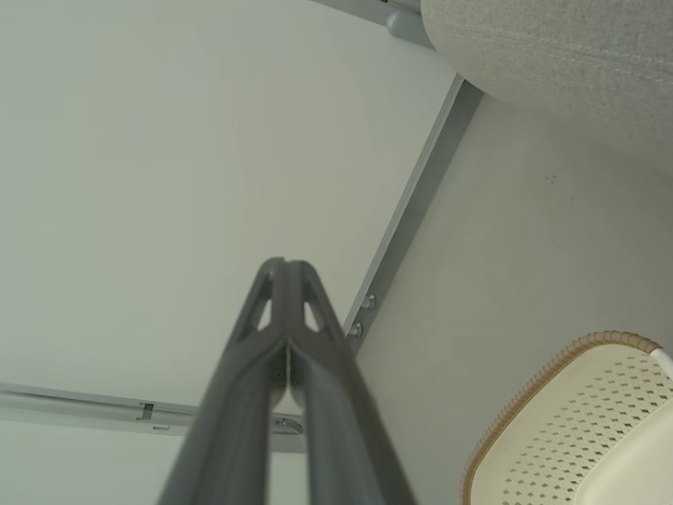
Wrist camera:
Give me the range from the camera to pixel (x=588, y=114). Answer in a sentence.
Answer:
The depth is 29.2 cm.
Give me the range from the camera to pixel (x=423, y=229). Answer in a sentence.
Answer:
The depth is 98.0 cm.
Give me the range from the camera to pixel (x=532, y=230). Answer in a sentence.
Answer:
The depth is 71.6 cm.
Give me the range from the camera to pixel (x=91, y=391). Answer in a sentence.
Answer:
The depth is 100.7 cm.
